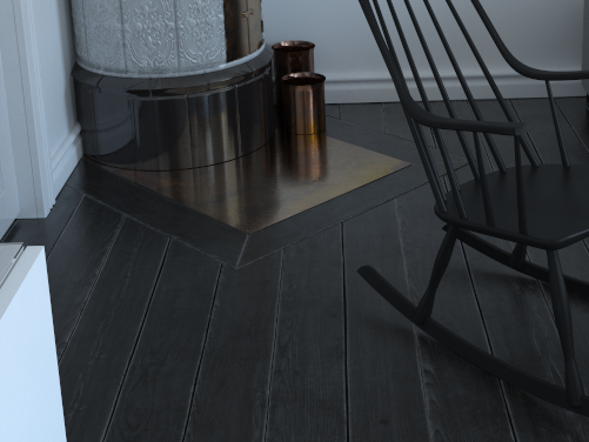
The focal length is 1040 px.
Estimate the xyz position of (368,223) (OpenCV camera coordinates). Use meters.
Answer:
(0.23, 0.01, 3.21)

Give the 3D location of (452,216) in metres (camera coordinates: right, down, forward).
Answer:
(0.36, -0.01, 2.41)

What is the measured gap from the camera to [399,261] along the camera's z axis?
2978 mm

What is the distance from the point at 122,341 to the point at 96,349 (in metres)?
0.07

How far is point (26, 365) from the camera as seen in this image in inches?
55.2

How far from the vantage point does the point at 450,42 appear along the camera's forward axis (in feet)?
13.6

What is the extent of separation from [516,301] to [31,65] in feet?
5.22

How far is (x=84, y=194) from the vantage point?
3506mm

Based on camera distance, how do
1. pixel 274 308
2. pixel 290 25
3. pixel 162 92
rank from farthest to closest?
pixel 290 25 > pixel 162 92 > pixel 274 308

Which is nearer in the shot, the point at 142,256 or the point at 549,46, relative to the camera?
the point at 142,256

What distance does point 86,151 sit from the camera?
3.80 meters

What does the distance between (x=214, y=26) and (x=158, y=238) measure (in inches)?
31.8

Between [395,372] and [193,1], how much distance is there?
1559 mm

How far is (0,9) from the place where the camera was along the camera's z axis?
10.0ft

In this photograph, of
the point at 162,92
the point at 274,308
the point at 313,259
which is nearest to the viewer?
the point at 274,308

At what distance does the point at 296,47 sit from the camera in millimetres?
4130

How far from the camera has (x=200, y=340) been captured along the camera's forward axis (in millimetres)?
2642

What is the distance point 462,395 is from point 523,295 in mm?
480

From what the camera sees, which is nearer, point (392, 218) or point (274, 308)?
point (274, 308)

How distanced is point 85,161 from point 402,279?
143 cm

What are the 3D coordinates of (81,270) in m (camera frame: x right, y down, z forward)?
(-0.60, 0.14, 3.00)

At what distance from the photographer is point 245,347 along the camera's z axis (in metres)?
2.61
